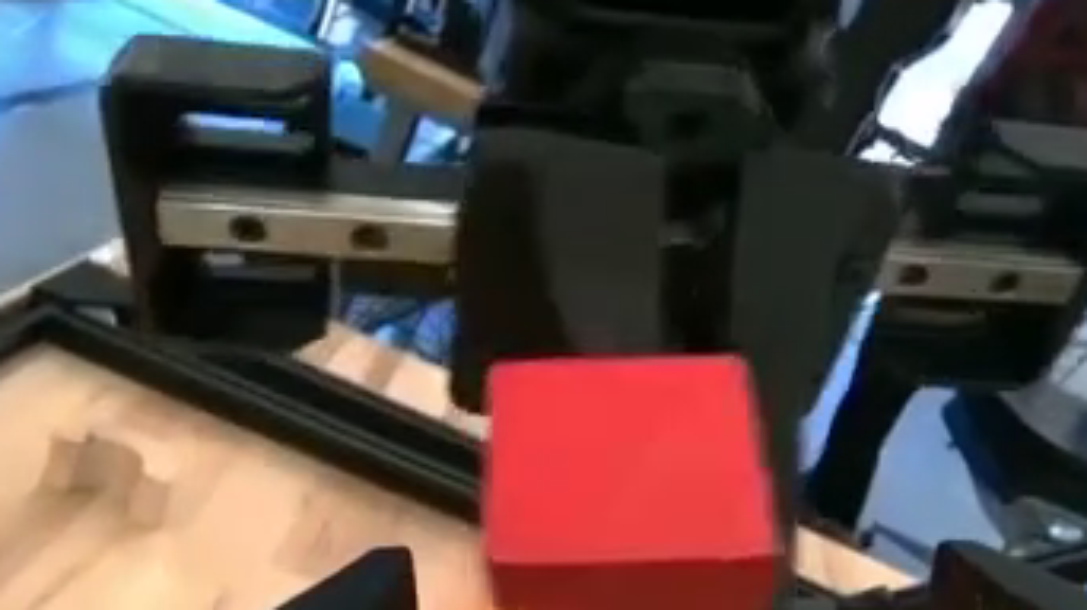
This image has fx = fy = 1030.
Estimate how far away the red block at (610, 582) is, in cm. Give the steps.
True span ≈ 2.9 cm
Edges: (495, 586), (778, 577)
Span in the image = √((778 - 495)² + (586 - 577)²) = 283 px
Distance from the camera = focal length · true span / span in the image = 1030 · 2.9 / 283 = 10.6 cm
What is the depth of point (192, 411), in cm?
60.6
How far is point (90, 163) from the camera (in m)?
3.10
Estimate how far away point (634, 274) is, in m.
0.15
